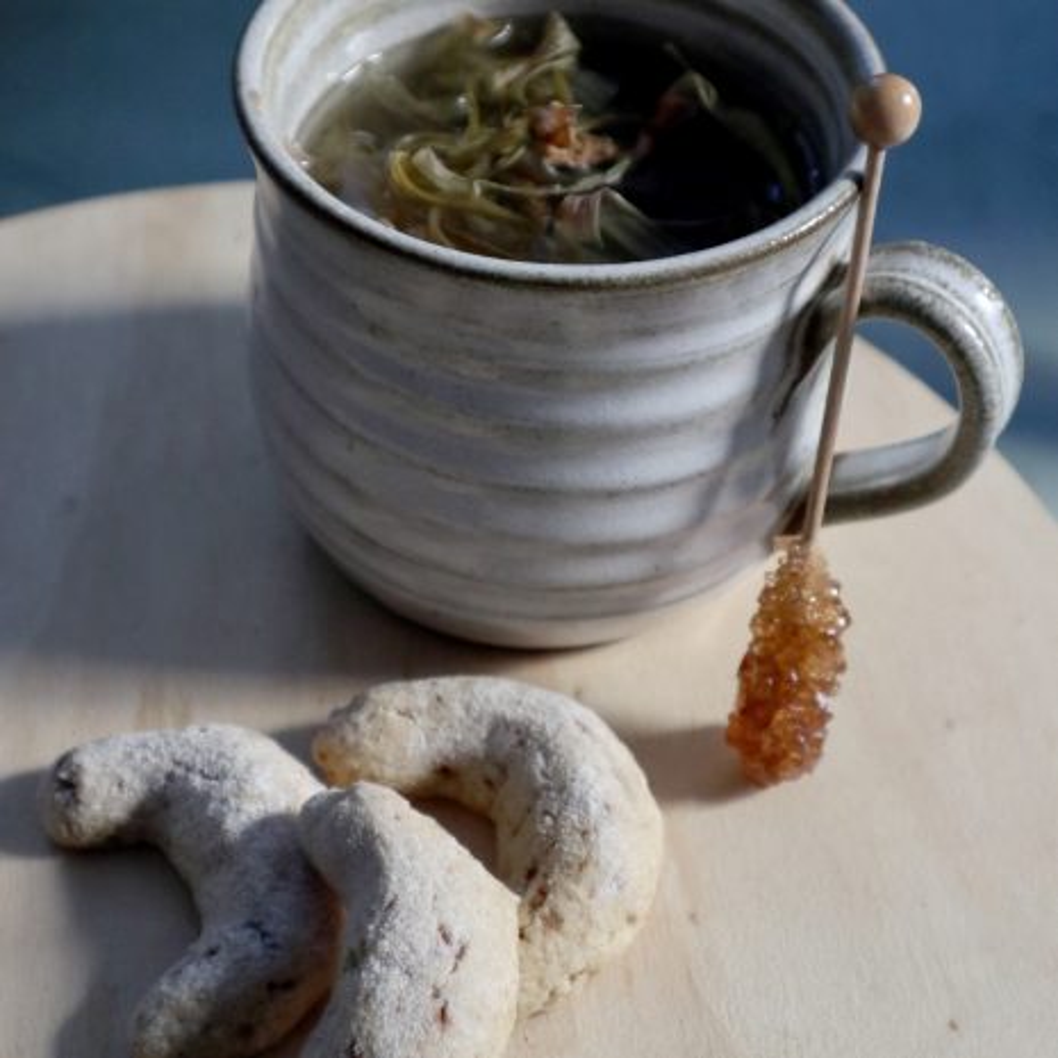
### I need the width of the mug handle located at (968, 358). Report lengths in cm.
Around 3 cm

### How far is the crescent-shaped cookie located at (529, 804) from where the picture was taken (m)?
Around 0.40 m

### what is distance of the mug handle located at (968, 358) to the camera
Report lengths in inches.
Around 16 in

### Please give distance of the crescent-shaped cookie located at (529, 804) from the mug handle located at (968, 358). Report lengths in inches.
Around 4 in

